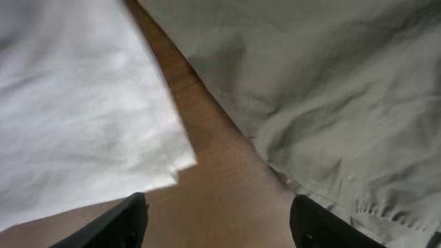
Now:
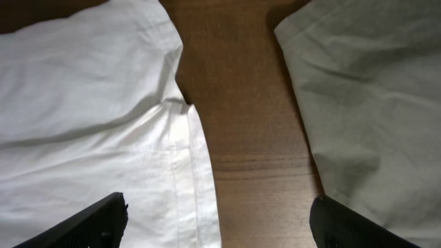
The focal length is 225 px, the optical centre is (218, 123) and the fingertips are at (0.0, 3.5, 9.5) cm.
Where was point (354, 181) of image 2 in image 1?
[230, 72]
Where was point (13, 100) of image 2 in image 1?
out of view
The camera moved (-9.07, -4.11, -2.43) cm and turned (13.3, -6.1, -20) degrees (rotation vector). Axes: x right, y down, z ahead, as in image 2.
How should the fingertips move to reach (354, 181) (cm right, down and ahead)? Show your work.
Match in image 1: (230, 72)
Lens distortion: small
Without the rotation = (230, 72) rotated by (-13.3, 6.1, 20) degrees = (261, 135)
Shift in x = 261 − 354 = -93 px
Pixels from centre = 261 − 218 = 43 px
Depth = (focal length × move right − pixels from centre × move ahead) / shift = (225 × (-9.07) − 43 × (-2.43)) / (-93) = (-2040.75 − (-104.49)) / (-93) = -1936.26 / (-93) = 20.8 cm
Right of the camera ≈ 12.7 cm
Down from the camera ≈ 5.5 cm
From the fingertips = (right, down, depth) − fingertips = (12.7, 5.5, 20.8) − (0.0, 3.5, 9.5) = (12.7, 2.0, 11.3) cm
Would the fingertips close on that exact spot? no
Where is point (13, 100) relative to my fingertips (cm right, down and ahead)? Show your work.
Match in image 1: out of view, so can't triangulate
Estimated depth ≈ 23.7 cm
Right of the camera ≈ -21.9 cm
Down from the camera ≈ -2.4 cm
From the fingertips = (right, down, depth) − fingertips = (-21.9, -2.4, 23.7) − (0.0, 3.5, 9.5) = (-21.9, -5.9, 14.2) cm
Would the fingertips close on that exact spot? no
